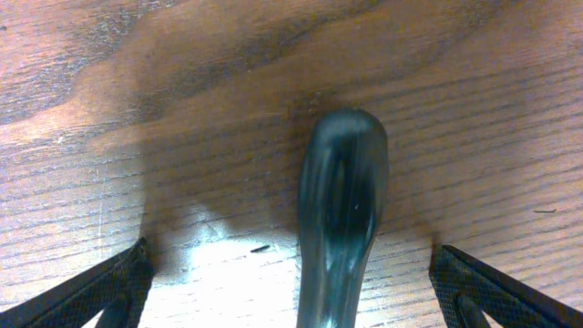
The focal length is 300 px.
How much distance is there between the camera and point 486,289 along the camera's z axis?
0.070 metres

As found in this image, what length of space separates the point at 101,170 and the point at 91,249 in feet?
0.092

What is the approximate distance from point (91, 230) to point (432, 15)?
0.122 m

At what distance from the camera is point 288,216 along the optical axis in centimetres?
9.4

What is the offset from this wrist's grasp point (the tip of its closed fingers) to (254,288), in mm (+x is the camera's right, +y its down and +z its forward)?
(-11, 8, 5)

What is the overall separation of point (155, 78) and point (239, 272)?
0.066 metres

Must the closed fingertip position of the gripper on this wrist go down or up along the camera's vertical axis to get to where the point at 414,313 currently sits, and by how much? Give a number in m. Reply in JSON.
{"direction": "down", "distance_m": 0.017}

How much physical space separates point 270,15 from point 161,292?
0.096m

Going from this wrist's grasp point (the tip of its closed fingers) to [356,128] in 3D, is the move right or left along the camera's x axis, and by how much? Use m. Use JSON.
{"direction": "right", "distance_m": 0.016}

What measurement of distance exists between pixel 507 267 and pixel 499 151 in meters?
0.040

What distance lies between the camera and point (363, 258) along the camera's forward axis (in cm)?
7.8

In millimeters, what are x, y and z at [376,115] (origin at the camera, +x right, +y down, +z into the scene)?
(26, -14, 86)

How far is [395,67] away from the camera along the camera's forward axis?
8.3 centimetres

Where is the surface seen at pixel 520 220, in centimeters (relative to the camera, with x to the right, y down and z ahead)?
(7.3, 1.8, 9.3)

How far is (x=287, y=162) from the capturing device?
0.294 ft

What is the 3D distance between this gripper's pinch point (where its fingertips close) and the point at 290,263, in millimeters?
3

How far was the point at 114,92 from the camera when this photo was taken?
86 mm

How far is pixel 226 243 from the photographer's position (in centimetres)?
9.6

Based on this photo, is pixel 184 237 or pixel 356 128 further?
pixel 184 237

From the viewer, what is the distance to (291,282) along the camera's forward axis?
9.9 centimetres

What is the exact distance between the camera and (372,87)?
8.4 cm

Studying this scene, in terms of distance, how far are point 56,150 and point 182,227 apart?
45mm

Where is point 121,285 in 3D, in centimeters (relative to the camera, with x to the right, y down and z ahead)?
(-4.6, 3.4, 8.1)
